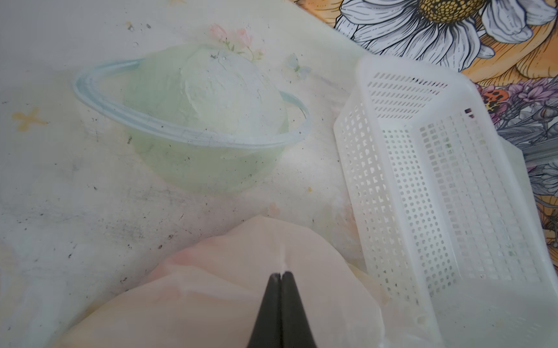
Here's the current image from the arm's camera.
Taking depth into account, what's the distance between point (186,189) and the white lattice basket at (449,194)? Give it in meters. 0.418
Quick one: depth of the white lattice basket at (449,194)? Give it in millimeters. 372
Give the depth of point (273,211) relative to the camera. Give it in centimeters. 27.1
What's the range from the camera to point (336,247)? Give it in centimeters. 29.3
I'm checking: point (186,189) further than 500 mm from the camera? no
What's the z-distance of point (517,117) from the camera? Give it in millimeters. 544
